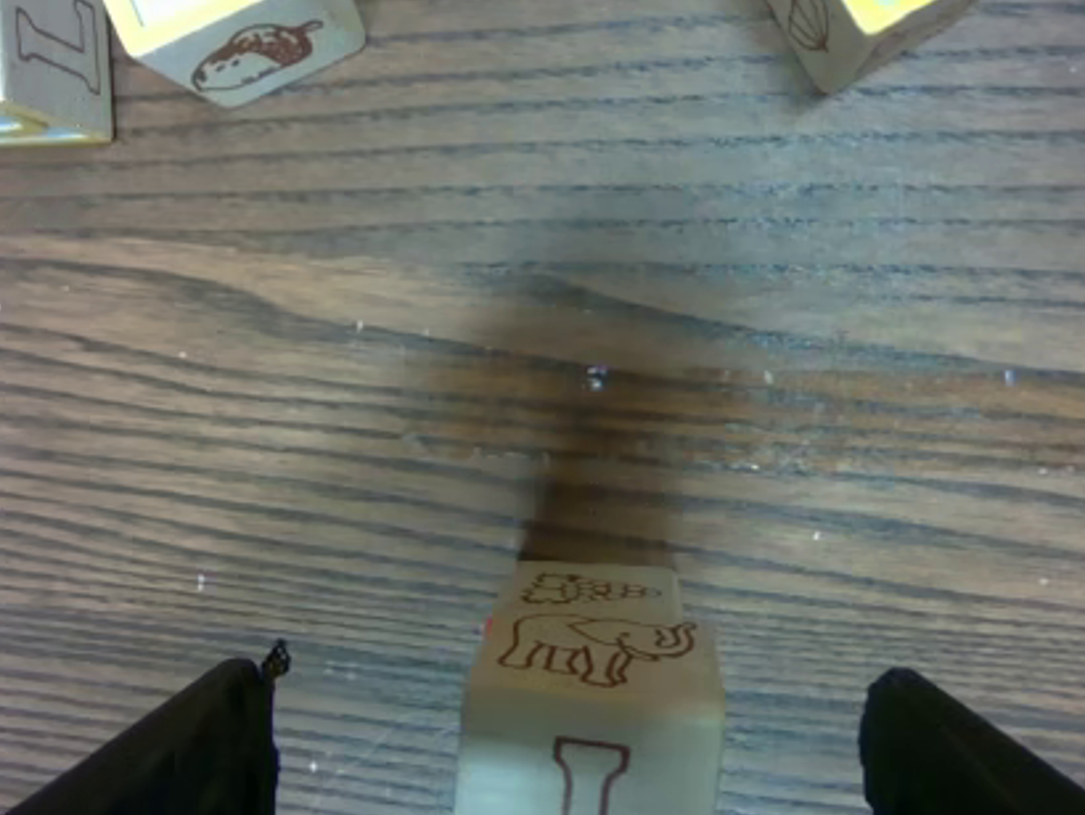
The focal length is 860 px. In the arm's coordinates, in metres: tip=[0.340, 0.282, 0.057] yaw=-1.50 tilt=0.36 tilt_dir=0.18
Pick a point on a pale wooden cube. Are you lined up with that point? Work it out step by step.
Pale wooden cube: at (594, 705)
Spot straight below the gripper: (588, 713)
Error right in the picture ≈ 0.000 m
Error up in the picture ≈ 0.000 m
Picture right, in the arm's axes = (cos(yaw), sin(yaw)) = (cos(-1.50), sin(-1.50)) = (0.071, -0.997)
Picture up, in the arm's axes = (-sin(yaw), cos(yaw)) = (0.997, 0.071)
Move = error right × picture right + error up × picture up = 0.000 × (0.071, -0.997) + 0.000 × (0.997, 0.071) = (0.000, 0.000) m
New position = tip + move = (0.340, 0.282) + (0.000, 0.000) = (0.340, 0.282) m
Distance to move = √(0.000² + 0.000²) = 0.000 m
Lined up (within 0.02 m)? 0.000 < 0.02, so yes
